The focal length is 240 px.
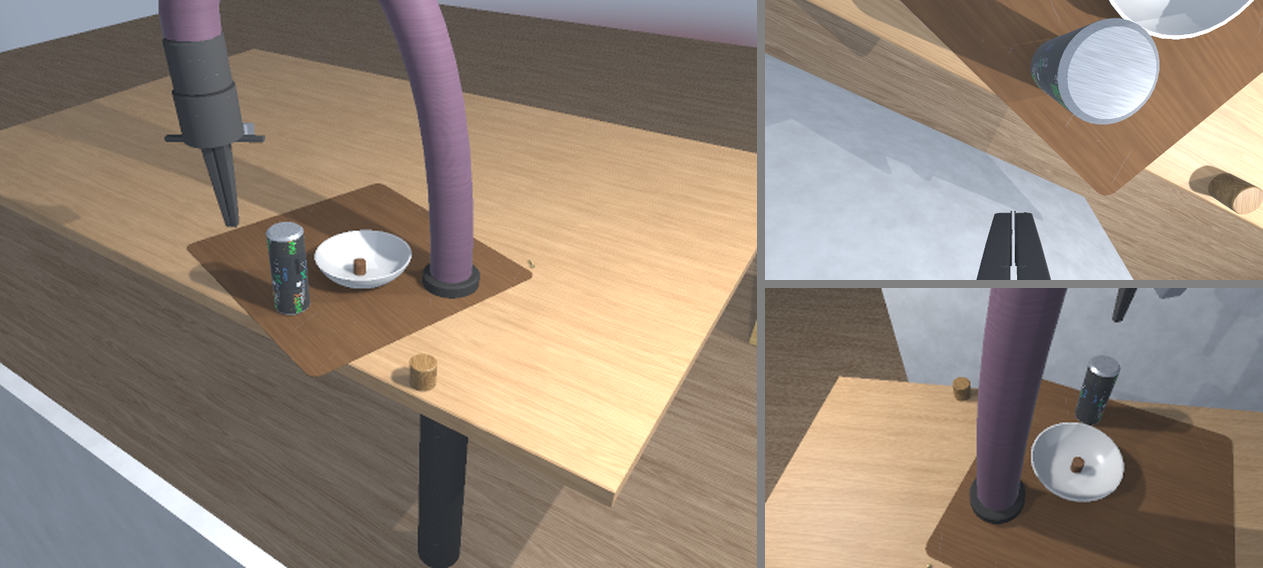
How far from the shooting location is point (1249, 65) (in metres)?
0.258

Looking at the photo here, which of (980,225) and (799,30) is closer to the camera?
(980,225)

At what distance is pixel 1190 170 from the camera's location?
0.296 meters

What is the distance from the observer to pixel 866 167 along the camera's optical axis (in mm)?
572

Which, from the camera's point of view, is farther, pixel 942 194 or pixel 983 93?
pixel 983 93

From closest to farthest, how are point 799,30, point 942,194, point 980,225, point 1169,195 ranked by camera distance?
point 980,225 → point 942,194 → point 799,30 → point 1169,195

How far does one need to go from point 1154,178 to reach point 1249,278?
0.878 m

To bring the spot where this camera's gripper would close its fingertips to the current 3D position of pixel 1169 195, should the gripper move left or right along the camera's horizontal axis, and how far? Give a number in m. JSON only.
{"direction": "right", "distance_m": 0.711}

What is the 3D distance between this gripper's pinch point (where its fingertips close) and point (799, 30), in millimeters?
1117

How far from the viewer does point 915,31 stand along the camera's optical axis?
23.5 cm

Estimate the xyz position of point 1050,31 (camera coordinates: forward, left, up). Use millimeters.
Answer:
(239, -35, 106)

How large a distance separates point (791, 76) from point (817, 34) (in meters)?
0.174

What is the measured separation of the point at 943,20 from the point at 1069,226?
722 mm

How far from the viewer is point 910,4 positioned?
226 millimetres

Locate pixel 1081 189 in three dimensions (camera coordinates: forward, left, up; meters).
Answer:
(1.085, -0.298, -0.219)

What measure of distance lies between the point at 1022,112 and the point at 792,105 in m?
0.719

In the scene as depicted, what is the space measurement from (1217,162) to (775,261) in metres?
0.573

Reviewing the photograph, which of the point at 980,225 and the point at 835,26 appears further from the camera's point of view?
the point at 835,26

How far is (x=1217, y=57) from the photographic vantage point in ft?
0.833

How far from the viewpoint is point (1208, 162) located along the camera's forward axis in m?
0.293

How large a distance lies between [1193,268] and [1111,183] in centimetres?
140.2

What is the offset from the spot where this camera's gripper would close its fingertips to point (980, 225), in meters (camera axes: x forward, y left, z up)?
(0.475, 0.078, -0.169)

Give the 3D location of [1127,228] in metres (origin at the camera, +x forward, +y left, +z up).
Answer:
(1.165, -0.539, -0.424)

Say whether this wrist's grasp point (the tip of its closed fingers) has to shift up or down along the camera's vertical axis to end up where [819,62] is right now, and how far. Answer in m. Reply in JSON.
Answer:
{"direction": "up", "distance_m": 0.311}

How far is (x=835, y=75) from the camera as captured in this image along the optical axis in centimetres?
88.9

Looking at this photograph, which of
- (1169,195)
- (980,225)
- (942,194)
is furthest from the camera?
(1169,195)

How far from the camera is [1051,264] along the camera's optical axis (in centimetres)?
58.0
